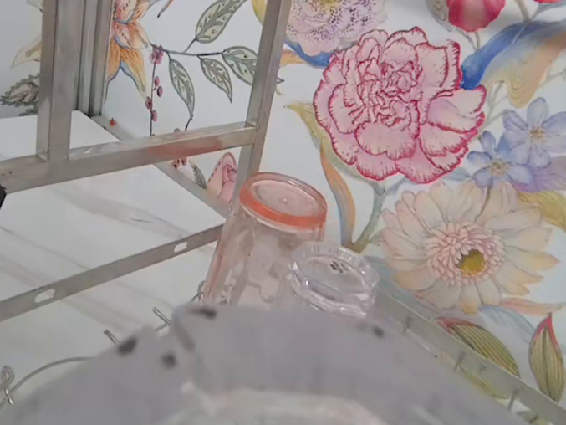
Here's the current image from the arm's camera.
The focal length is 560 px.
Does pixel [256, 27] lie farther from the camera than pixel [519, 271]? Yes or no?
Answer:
Yes.
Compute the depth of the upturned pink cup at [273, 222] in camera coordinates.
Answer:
335 millimetres.
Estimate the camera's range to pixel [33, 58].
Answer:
715 millimetres.
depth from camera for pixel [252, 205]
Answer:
344 millimetres.
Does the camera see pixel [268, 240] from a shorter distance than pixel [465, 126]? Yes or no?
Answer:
Yes.
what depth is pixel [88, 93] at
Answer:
770 millimetres.
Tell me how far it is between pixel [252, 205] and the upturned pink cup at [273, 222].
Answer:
18 millimetres.
